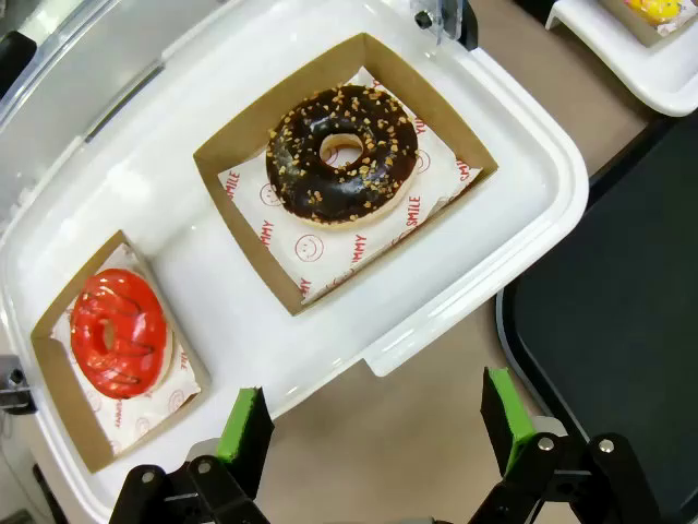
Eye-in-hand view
**Question:** Depth of the spot at (196, 158) from the viewer (millimetres)? A rough figure will do. Return JSON.
**Answer:** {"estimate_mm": 241}

**Question:** Calculate the distance from the spot at (196, 158) to the spot at (608, 402). Give it in millimetres. A rough figure will do. Return JSON.
**Answer:** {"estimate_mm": 314}

**Question:** what depth is the spot at (608, 402) at
Give it in millimetres. A rough figure will do. Return JSON.
**Answer:** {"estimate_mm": 209}

**Question:** Distance of the spot at (358, 468) from the lens (millimetres)? A rough figure will do. Return JSON.
**Answer:** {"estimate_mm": 233}

**Question:** Camera-to-spot at (373, 37) range (millimetres)? A rough figure will do. Return JSON.
**Answer:** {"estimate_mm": 233}

**Question:** Depth to the spot at (348, 127), please. Give it in millimetres. A rough figure will do. Return JSON.
**Answer:** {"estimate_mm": 226}

**Question:** How far are the spot at (348, 127) and the spot at (639, 42) from each other (millimetres)? A rough figure will do. Return JSON.
**Answer:** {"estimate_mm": 264}

**Question:** What's the z-distance of the spot at (555, 316) from the camera (millimetres)? A rough figure will do. Return JSON.
**Answer:** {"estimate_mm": 224}

